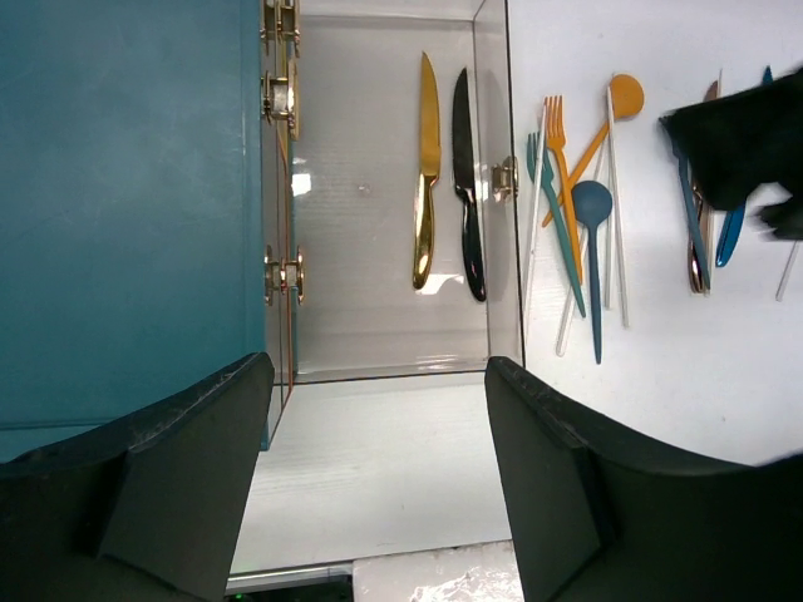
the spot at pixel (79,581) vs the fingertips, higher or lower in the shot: Lower.
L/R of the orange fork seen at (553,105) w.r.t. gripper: Right.
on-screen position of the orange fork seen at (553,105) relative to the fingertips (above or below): Above.
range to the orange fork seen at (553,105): 467 mm.
